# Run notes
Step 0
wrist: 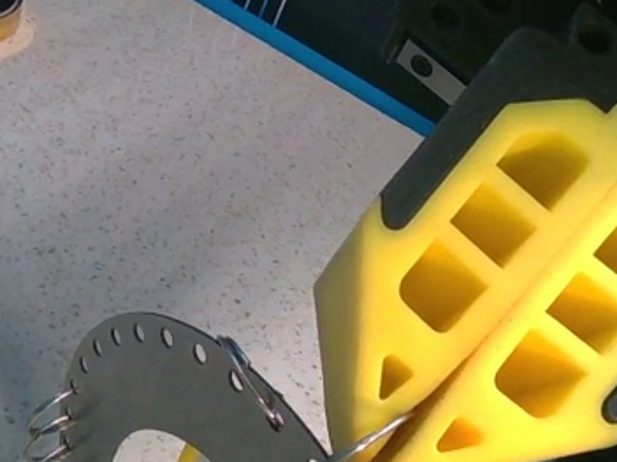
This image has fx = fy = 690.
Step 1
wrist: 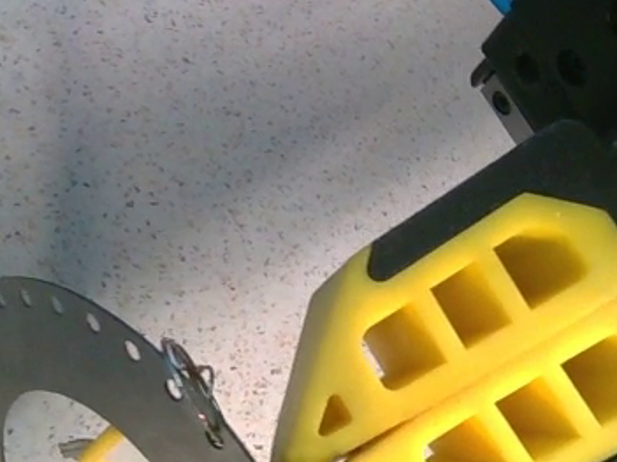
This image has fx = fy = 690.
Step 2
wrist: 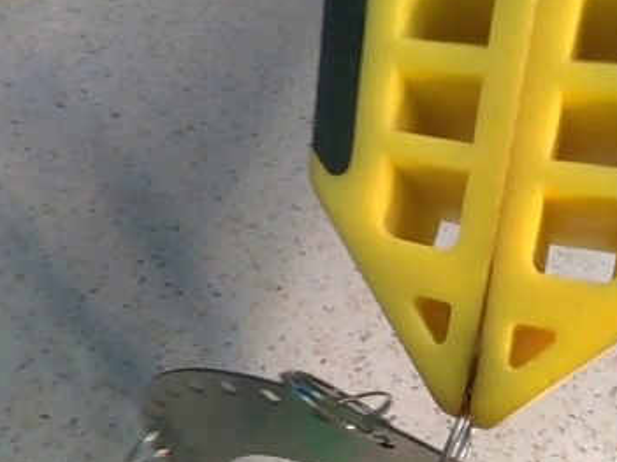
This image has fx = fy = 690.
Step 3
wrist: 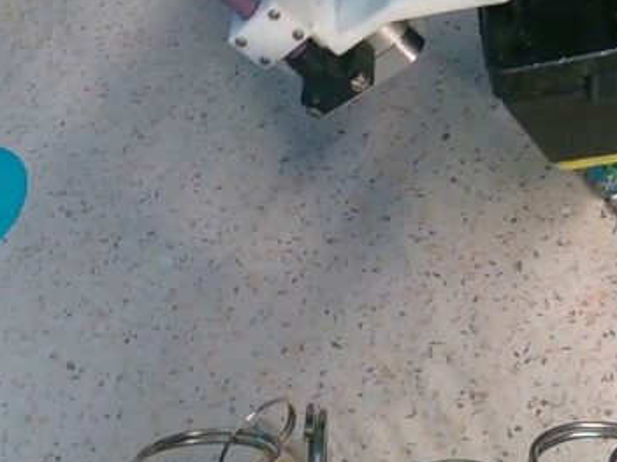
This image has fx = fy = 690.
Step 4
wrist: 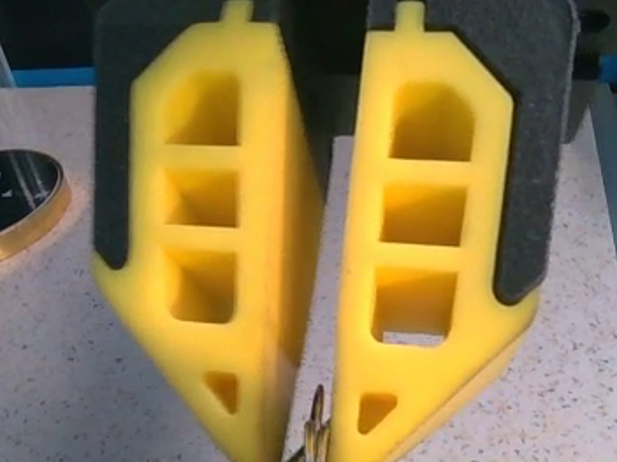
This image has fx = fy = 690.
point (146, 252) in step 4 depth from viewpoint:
0.095 meters
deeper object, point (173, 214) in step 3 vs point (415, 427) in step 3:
point (173, 214) in step 3
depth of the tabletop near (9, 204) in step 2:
0.328 meters
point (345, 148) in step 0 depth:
0.586 meters
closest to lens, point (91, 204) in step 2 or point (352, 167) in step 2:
point (352, 167) in step 2
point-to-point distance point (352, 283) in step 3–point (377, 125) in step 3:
0.079 meters
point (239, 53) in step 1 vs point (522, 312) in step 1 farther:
point (239, 53) in step 1
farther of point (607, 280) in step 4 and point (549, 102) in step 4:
point (607, 280) in step 4
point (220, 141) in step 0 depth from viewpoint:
0.513 meters
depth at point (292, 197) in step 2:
0.337 meters
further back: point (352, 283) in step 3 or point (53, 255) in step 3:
point (53, 255) in step 3
